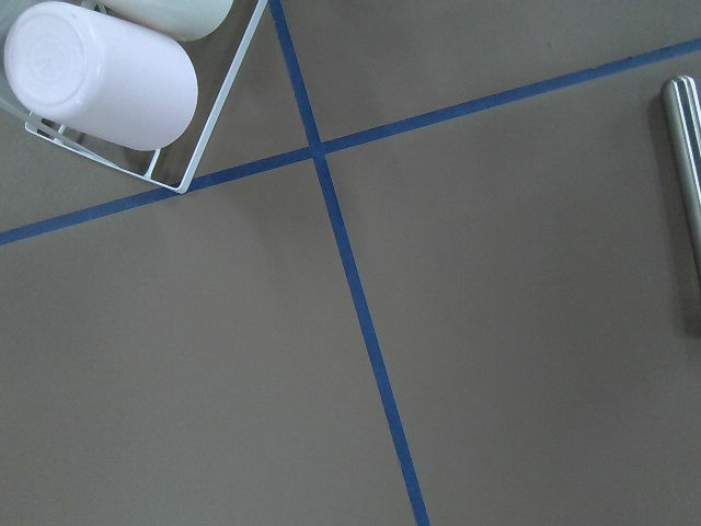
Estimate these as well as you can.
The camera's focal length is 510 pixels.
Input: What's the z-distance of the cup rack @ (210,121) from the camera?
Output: 16 inches
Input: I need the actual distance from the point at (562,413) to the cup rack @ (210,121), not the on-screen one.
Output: 14 inches
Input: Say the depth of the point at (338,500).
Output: 15 inches
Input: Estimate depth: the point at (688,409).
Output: 16 inches
